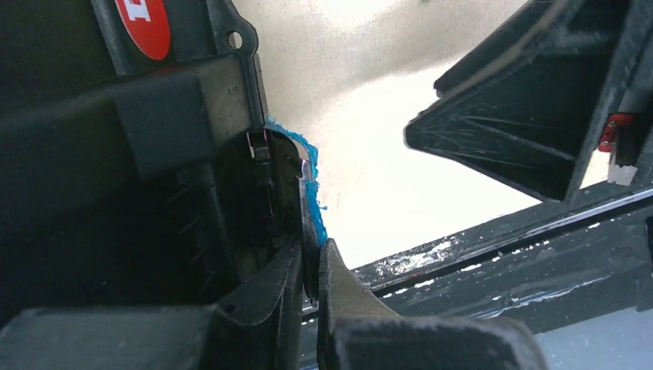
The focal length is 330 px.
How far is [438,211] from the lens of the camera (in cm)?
28.3

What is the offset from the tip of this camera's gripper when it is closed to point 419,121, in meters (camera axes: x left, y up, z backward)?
(-0.050, 0.056, -0.011)

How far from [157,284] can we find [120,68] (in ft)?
0.197

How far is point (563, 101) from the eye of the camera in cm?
11.9

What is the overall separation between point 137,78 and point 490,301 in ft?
1.130

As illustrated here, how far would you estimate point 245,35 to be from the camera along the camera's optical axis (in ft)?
0.404

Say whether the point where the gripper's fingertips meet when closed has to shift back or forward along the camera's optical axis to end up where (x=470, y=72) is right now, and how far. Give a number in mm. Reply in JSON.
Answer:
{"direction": "forward", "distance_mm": 31}

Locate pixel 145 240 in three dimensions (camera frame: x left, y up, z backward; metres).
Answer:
(0.052, -0.015, -0.092)

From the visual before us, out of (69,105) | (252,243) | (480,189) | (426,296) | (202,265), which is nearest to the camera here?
(69,105)

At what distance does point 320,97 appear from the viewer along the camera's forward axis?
0.240 metres

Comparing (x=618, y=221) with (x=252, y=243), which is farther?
(x=618, y=221)

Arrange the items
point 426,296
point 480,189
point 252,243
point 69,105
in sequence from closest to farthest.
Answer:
point 69,105 < point 252,243 < point 480,189 < point 426,296

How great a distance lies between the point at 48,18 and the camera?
0.068 meters

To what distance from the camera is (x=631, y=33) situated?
0.088 metres

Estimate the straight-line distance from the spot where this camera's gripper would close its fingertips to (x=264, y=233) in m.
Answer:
0.025

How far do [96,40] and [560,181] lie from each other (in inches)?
6.37

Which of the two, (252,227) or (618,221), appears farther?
(618,221)

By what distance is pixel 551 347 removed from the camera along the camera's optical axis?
13.84 inches

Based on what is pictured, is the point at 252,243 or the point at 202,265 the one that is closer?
the point at 202,265

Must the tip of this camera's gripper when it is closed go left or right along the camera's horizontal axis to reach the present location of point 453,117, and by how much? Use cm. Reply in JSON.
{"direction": "right", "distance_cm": 6.2}

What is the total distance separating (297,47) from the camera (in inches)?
8.86

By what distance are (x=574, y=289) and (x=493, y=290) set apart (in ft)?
0.262

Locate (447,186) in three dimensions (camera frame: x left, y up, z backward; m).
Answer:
(-0.096, 0.001, -0.274)

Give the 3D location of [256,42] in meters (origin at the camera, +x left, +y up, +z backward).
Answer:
(0.029, 0.056, -0.127)

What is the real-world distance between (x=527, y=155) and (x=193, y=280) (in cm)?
14.2

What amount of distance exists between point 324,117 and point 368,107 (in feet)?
0.109

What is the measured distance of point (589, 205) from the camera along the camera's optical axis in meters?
0.287
